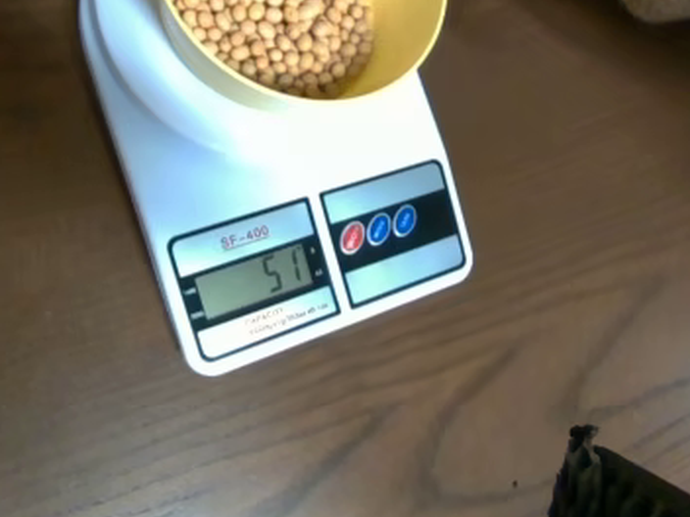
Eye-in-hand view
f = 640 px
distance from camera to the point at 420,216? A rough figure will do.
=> 31cm.
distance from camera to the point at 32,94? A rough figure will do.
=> 26cm.
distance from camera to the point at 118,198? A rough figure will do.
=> 27cm.
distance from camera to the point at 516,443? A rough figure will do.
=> 34cm.
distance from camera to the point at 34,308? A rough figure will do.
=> 25cm.
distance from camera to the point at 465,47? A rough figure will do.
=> 36cm.
